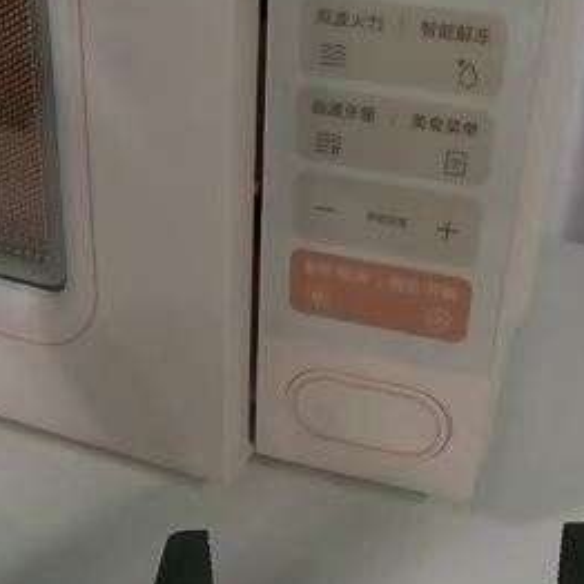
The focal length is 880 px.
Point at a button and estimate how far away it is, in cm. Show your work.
Pixel: (353, 411)
Edge pixels: (288, 396), (449, 431)
Span in the image = sqrt((449 - 288)^2 + (431 - 396)^2) = 165 px
Real span: about 5.7 cm
Depth = focal length * real span / span in the image = 880 * 5.7 / 165 = 30.4 cm
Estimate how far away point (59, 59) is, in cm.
26.6
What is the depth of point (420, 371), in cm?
28.8
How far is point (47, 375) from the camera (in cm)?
32.8
